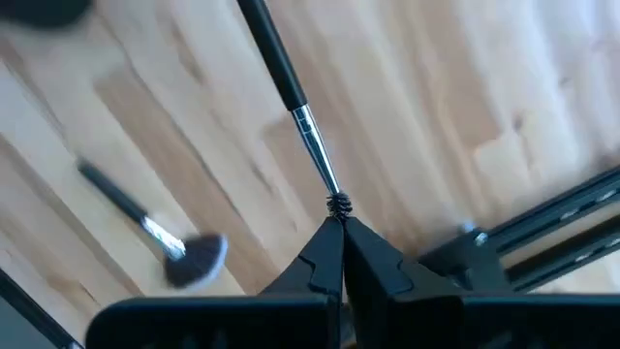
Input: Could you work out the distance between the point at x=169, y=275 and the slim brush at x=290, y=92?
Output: 270 mm
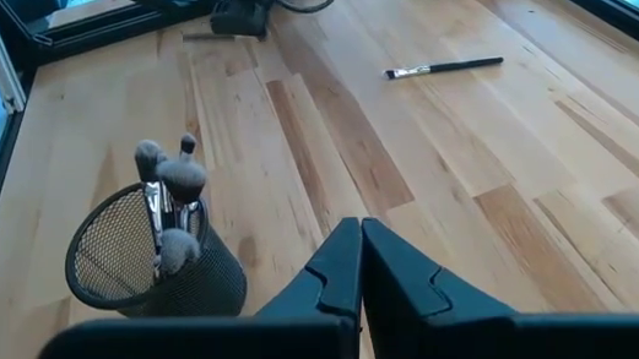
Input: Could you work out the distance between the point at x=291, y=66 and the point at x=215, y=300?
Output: 318 mm
